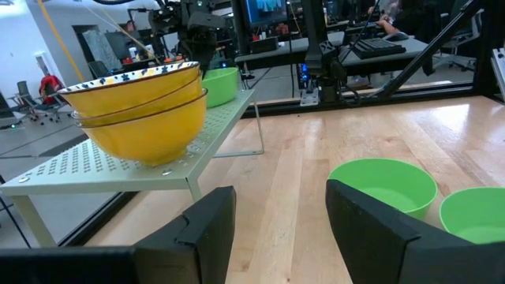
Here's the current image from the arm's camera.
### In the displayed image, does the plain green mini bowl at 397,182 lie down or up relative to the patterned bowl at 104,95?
down

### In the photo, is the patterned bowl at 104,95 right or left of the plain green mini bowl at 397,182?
left

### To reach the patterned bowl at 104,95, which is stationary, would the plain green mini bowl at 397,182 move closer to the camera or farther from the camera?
closer

